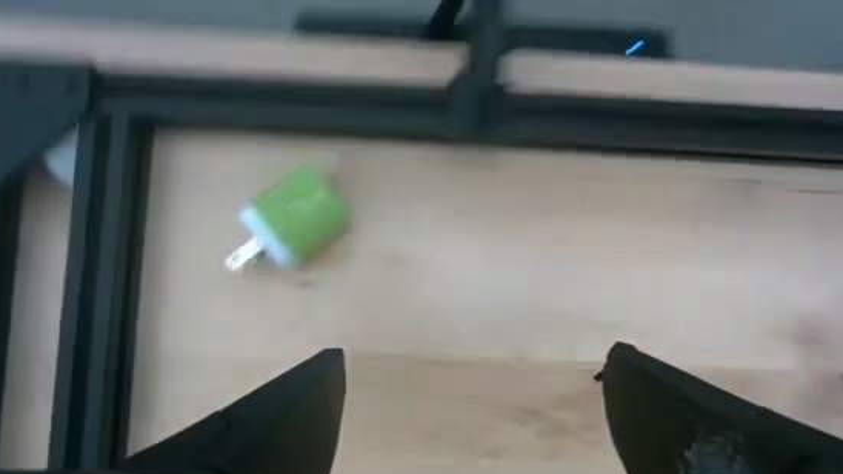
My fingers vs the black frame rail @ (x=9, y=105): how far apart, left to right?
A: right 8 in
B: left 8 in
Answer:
B
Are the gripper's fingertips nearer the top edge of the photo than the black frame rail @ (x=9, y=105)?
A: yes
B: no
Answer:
B
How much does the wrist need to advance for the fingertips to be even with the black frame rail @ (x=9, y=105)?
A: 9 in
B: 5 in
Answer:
B
